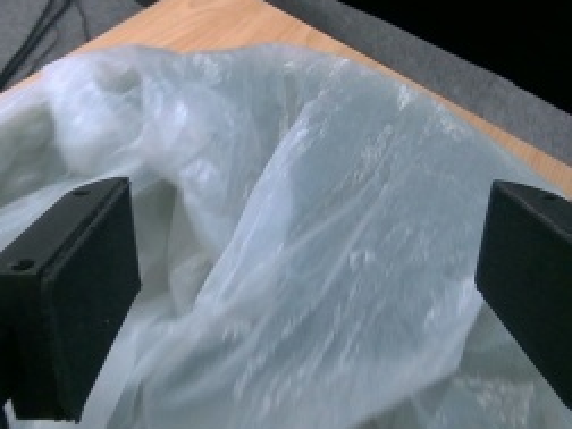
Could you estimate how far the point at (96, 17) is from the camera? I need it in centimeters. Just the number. 148.9
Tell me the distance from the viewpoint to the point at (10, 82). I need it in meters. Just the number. 1.286
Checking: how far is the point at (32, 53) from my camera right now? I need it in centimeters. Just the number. 136.3
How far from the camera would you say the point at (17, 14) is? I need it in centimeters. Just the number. 144.3
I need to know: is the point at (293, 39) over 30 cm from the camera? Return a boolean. true
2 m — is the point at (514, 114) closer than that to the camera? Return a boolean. true
